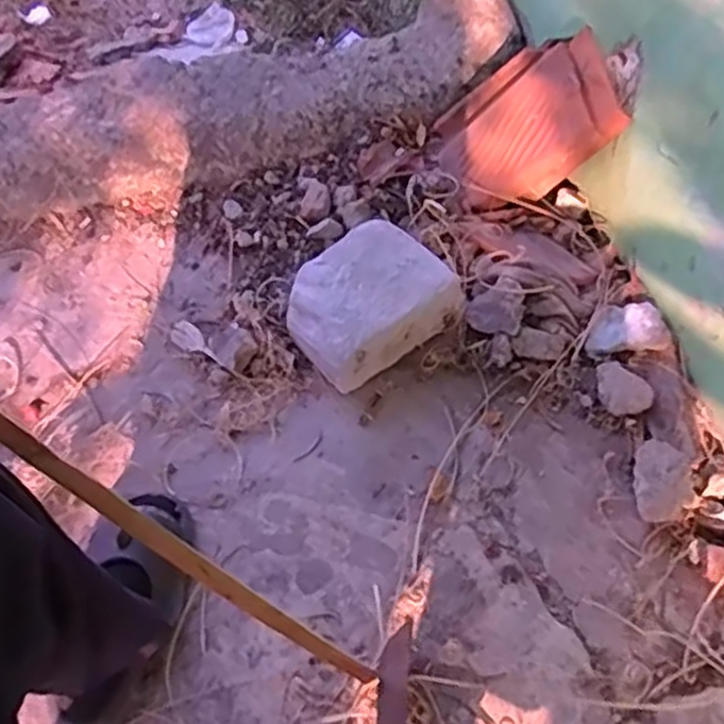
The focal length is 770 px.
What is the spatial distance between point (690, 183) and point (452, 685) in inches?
28.48

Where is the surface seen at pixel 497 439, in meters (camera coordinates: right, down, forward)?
(0.192, 0.110, 1.088)

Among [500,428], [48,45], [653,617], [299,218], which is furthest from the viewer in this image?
[48,45]

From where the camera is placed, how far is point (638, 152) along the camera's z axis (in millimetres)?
1154

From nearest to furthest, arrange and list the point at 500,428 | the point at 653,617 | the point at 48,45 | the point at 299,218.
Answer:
the point at 653,617 < the point at 500,428 < the point at 299,218 < the point at 48,45

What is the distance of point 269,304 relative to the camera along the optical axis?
118.6 centimetres

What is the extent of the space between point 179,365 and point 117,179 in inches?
15.57

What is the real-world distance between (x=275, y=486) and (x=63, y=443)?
29.1 cm

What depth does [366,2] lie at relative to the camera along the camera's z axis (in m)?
2.23

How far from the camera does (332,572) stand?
976 millimetres

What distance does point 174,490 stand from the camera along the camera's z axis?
41.09 inches

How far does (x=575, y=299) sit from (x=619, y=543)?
377 mm

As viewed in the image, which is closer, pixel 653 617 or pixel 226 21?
pixel 653 617

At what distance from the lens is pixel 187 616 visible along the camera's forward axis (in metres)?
0.92

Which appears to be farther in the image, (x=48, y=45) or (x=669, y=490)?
(x=48, y=45)

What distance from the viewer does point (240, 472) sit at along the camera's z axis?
3.493 ft

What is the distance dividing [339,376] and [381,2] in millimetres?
1527

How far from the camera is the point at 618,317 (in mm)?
1164

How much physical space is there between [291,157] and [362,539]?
2.410 feet

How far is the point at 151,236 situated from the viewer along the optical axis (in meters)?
1.30

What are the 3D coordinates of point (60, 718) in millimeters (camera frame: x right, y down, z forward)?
(-327, 386, 832)

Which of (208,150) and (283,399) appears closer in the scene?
(283,399)

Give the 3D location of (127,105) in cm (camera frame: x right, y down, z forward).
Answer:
(-42.0, -45.8, 136.6)
